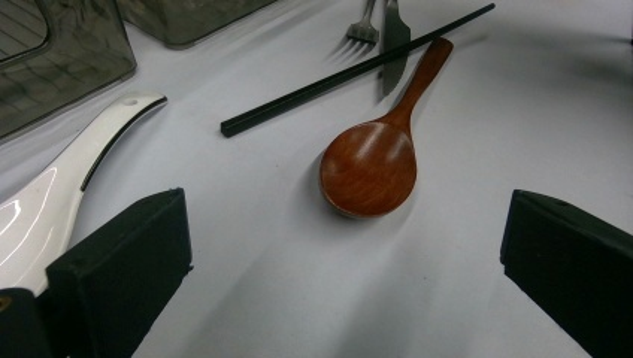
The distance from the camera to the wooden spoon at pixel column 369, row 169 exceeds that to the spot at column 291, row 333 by 0.030 m.
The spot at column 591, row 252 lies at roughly 0.061 m from the camera.
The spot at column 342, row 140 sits 0.150 m from the camera.
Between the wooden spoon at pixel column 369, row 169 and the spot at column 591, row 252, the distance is 0.088 m.
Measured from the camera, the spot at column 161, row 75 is 0.181 m away.
